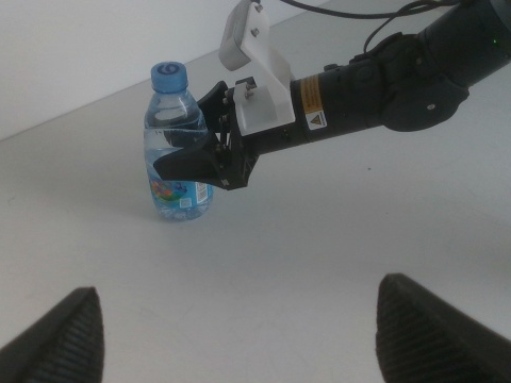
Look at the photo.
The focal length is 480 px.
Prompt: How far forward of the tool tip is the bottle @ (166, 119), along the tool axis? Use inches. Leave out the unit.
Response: 12.6

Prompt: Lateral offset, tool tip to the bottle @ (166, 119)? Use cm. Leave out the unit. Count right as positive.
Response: -5.7

